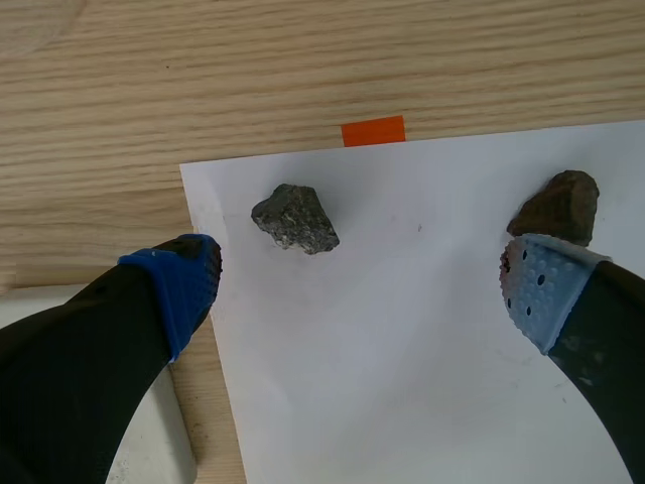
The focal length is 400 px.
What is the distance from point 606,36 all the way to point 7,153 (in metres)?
0.199

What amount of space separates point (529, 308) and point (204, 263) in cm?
8.7

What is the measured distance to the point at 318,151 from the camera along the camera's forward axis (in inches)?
5.20

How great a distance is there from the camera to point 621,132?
124 millimetres

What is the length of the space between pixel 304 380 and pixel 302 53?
0.122m

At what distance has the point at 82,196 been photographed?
0.143 meters

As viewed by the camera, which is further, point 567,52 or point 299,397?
point 299,397

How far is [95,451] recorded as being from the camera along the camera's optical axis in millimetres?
72

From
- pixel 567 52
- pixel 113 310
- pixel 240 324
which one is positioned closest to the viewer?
pixel 113 310

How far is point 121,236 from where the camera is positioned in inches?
5.82

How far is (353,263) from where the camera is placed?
0.145 meters

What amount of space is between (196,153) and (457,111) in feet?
0.287

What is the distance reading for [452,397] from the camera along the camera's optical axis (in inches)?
6.41

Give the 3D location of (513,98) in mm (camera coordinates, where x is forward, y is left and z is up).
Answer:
(123, -59, 47)

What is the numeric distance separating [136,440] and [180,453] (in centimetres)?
2.0

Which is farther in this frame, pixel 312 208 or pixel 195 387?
pixel 195 387

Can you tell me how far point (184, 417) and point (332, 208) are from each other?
11.7 cm

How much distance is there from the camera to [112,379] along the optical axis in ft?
0.251

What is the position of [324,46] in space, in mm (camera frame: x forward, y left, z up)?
(121, 1, 62)

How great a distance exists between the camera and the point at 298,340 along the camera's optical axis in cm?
15.7

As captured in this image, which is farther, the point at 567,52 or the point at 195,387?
the point at 195,387

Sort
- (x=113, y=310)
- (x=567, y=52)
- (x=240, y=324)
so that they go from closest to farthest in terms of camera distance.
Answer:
(x=113, y=310) < (x=567, y=52) < (x=240, y=324)

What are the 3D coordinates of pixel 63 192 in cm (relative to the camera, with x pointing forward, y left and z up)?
(14.3, 9.6, 2.1)
